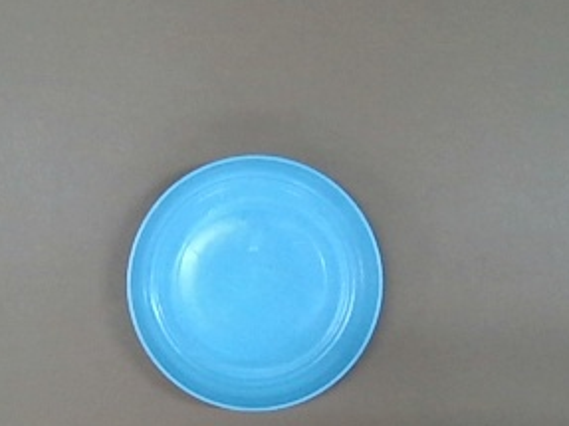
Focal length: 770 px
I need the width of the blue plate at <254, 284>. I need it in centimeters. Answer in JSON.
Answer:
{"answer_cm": 20}
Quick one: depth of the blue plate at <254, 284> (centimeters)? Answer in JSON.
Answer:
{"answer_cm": 62}
